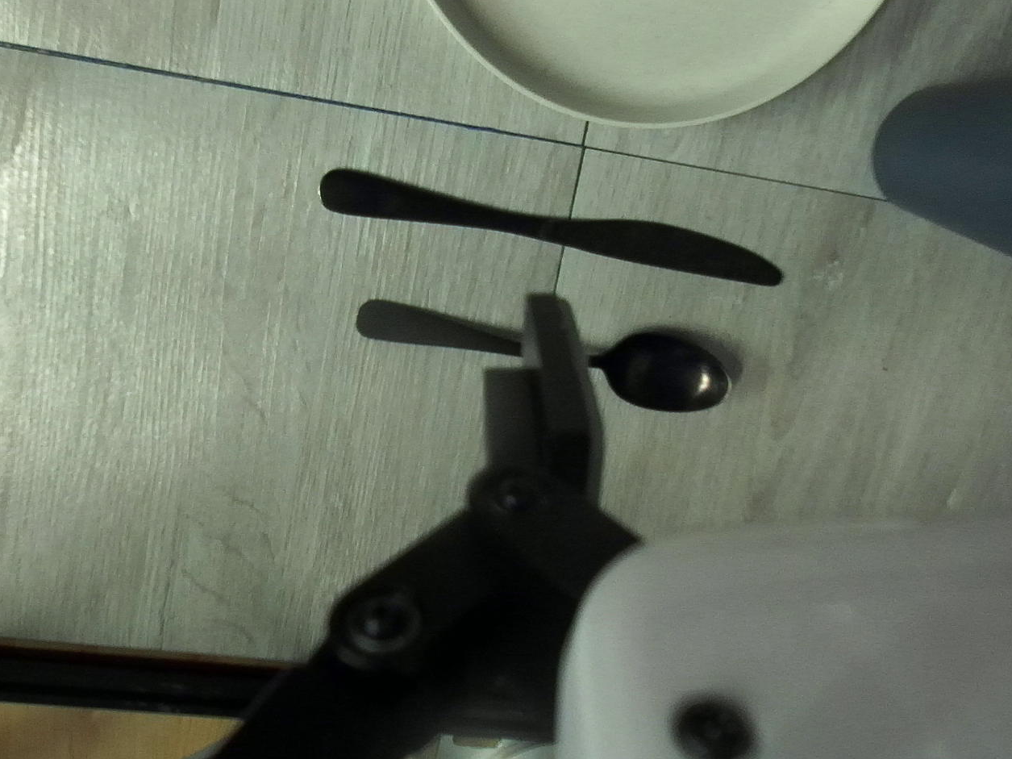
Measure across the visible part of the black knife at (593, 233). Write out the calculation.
Physical size ~ 23.4 cm
Endpoints: (320, 186), (774, 264)
Size in the image = sqrt((774 - 320)**2 + (264 - 186)**2) = 461 px
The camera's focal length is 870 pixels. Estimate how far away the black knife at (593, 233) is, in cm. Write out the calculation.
Depth = focal length * physical size / size in the image = 870 * 23.4 / 461 = 44.2 cm
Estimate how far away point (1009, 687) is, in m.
0.069
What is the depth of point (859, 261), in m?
0.455
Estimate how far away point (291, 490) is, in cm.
45.7
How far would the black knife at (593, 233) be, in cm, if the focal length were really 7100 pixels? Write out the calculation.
Depth = focal length * physical size / size in the image = 7100 * 23.4 / 461 = 360.4 cm
